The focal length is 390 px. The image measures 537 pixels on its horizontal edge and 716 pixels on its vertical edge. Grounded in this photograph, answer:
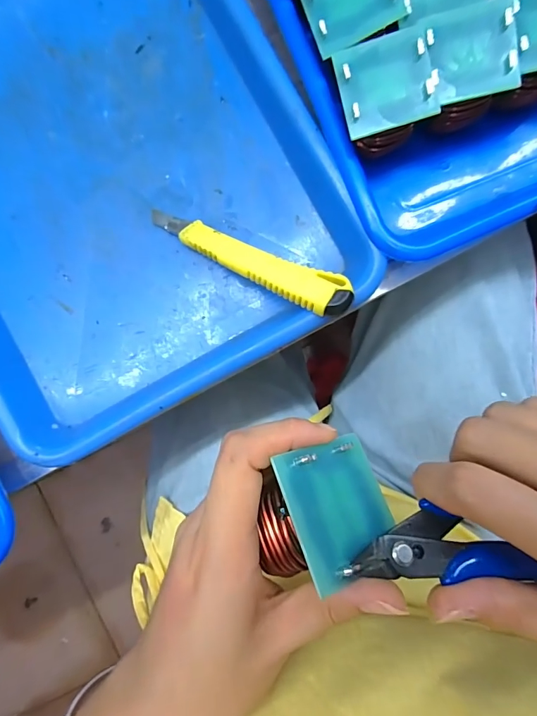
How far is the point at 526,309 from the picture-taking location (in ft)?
1.045

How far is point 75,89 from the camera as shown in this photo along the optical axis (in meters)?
0.262

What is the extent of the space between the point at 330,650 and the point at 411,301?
25.2cm

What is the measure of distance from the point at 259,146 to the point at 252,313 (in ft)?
0.356

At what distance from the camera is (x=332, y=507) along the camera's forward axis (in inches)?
5.62

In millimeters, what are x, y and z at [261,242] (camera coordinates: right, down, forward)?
(-4, -74, 254)

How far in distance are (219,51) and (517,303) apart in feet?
0.933

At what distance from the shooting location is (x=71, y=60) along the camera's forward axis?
26.3cm

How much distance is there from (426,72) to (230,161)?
0.120m

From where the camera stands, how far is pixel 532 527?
0.118 m

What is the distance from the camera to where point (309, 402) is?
16.68 inches

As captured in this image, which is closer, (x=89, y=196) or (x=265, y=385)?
(x=89, y=196)

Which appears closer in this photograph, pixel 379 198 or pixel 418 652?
pixel 418 652

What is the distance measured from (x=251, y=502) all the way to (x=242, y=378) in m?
0.250

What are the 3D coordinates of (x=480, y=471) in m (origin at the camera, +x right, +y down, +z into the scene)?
(0.069, 0.037, 0.128)

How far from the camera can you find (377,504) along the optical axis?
0.500 feet

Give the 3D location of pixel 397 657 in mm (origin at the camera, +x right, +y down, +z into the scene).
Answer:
(63, 145, 190)

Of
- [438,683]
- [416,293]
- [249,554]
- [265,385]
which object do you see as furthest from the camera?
[265,385]

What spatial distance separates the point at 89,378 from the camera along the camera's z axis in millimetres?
256

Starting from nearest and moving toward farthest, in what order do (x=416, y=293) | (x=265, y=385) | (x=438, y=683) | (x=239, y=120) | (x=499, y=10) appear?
(x=438, y=683) → (x=499, y=10) → (x=239, y=120) → (x=416, y=293) → (x=265, y=385)

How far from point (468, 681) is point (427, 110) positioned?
274 millimetres

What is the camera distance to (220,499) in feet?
0.434

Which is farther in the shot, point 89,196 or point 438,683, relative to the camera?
point 89,196
